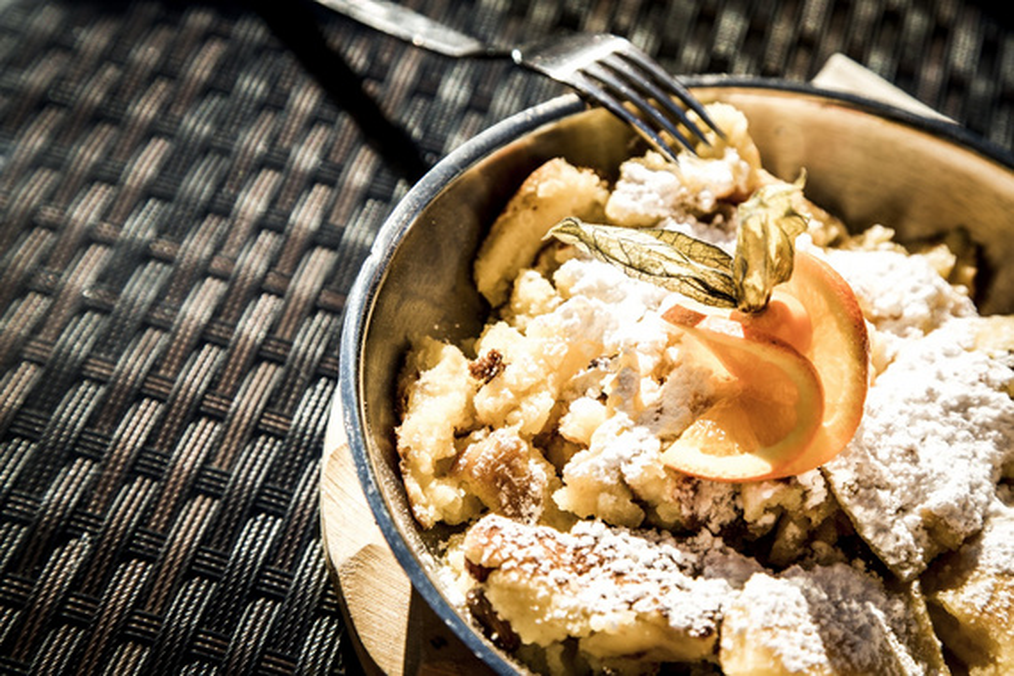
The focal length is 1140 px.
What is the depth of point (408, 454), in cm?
29.9
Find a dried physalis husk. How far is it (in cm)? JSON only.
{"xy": [703, 257], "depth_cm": 28.7}
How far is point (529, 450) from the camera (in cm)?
29.5
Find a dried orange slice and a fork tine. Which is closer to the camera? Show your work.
Dried orange slice: pixel (780, 379), depth ~ 27.3 cm
Fork tine: pixel (641, 105), depth ~ 33.0 cm
Comparison: 27.3 < 33.0
Closer to the camera: dried orange slice
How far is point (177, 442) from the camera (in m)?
0.352
